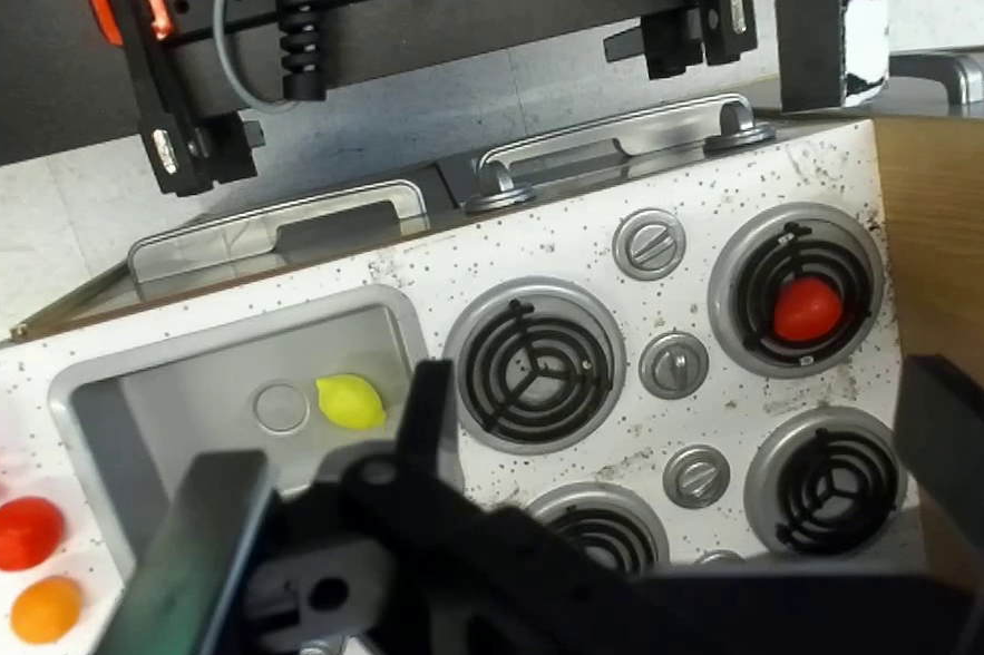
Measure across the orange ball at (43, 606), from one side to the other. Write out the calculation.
Real span ≈ 4.1 cm
Opposite edges: (26, 588), (68, 631)
Span in pixels = sqrt((68 - 26)^2 + (631 - 588)^2) = 60 px
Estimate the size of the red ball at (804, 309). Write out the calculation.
Real span ≈ 5.1 cm
Opposite edges: (775, 309), (841, 309)
Span in pixels = 841 - 775 = 66 px
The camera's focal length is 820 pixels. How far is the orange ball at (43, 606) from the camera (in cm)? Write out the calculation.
Depth = focal length * real span / span in pixels = 820 * 4.1 / 60 = 56.0 cm
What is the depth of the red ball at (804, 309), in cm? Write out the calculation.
Depth = focal length * real span / span in pixels = 820 * 5.1 / 66 = 63.4 cm
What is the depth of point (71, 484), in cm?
56.2
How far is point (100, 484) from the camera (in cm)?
56.2
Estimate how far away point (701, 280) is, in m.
0.59
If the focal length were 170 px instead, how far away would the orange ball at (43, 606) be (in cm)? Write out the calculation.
Depth = focal length * real span / span in pixels = 170 * 4.1 / 60 = 11.6 cm
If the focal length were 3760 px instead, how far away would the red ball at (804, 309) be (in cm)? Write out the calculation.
Depth = focal length * real span / span in pixels = 3760 * 5.1 / 66 = 290.5 cm
